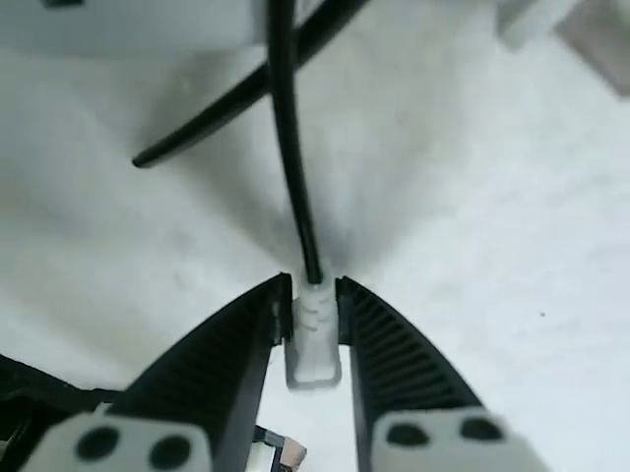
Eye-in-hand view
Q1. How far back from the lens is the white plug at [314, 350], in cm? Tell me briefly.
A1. About 12 centimeters.

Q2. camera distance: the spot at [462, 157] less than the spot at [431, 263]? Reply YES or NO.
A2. YES

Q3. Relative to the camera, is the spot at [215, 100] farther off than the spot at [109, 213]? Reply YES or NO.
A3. NO

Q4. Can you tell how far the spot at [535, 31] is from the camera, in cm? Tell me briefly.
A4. Roughly 7 centimeters from the viewpoint.

